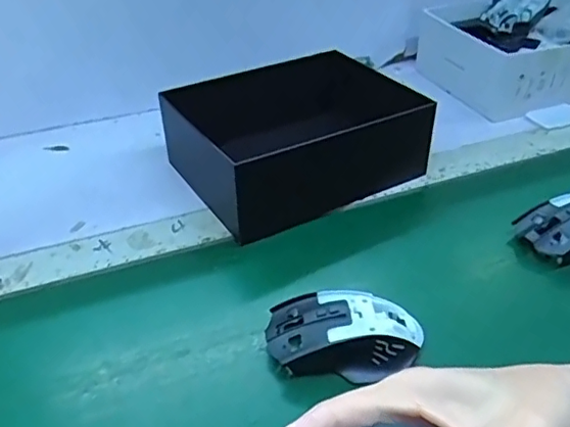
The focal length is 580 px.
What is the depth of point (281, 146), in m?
0.57
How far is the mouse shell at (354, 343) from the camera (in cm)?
42.9
